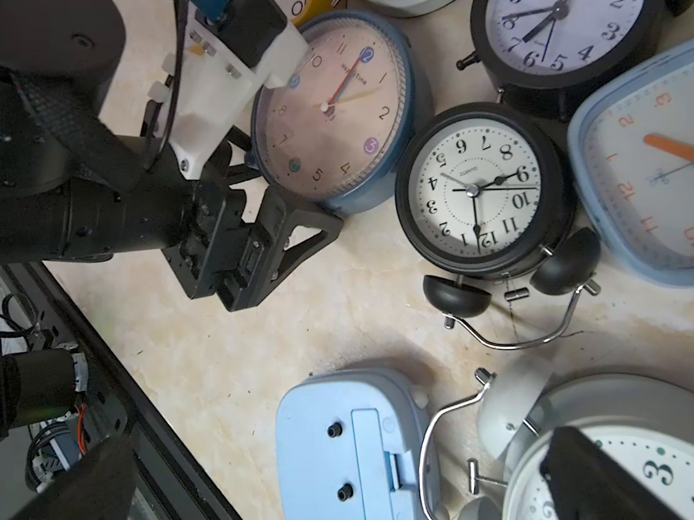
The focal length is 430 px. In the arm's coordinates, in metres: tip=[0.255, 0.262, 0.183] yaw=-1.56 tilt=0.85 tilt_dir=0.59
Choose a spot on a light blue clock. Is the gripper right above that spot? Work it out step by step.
Light blue clock: at (332, 127)
Going straight down, the gripper lands at: (489, 384)
Gap right in the image ≈ -0.089 m
Gap up in the image ≈ 0.139 m
Image right, in the arm's axes = (cos(yaw), sin(yaw)) = (cos(-1.56), sin(-1.56)) = (0.011, -1.000)
Image up, in the arm's axes = (-sin(yaw), cos(yaw)) = (1.000, 0.011)
Move = gap right × image right + gap up × image up = -0.089 × (0.011, -1.000) + 0.139 × (1.000, 0.011) = (0.138, 0.091) m
Target = tip + move = (0.255, 0.262) + (0.138, 0.091) = (0.393, 0.353) m
Length of the move = √(0.138² + 0.091²) = 0.165 m
Lined up (within 0.02 m)? 0.165 ≥ 0.02, so no
